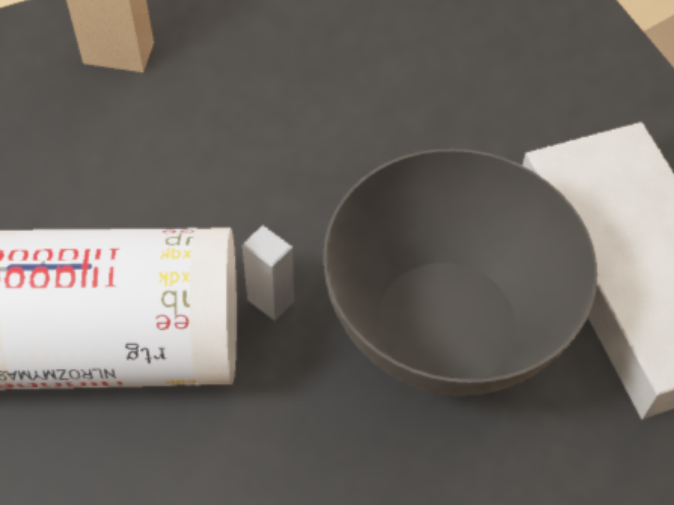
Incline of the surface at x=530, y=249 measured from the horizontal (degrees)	63°
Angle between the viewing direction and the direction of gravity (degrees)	32°
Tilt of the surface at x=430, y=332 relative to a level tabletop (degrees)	0°
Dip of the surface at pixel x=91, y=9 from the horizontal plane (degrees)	90°
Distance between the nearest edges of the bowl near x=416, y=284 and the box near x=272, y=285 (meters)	0.016 meters
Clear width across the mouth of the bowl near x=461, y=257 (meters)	0.119 meters
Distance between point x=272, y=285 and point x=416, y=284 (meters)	0.079 meters
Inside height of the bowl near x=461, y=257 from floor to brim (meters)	0.059 meters
